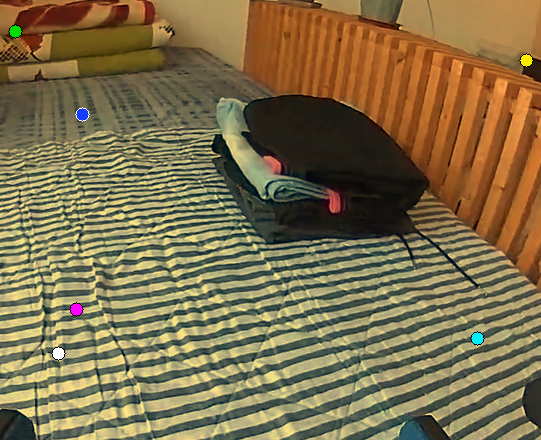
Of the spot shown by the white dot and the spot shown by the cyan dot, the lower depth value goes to the spot shown by the white dot.
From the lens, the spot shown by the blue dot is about 1.262 m away.
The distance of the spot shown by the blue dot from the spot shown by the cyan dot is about 1.137 m.
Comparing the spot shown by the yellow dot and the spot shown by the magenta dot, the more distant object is the spot shown by the yellow dot.
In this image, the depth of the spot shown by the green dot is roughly 1.481 m.
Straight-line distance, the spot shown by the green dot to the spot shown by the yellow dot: 3.119 m.
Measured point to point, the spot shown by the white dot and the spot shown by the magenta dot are 0.081 m apart.
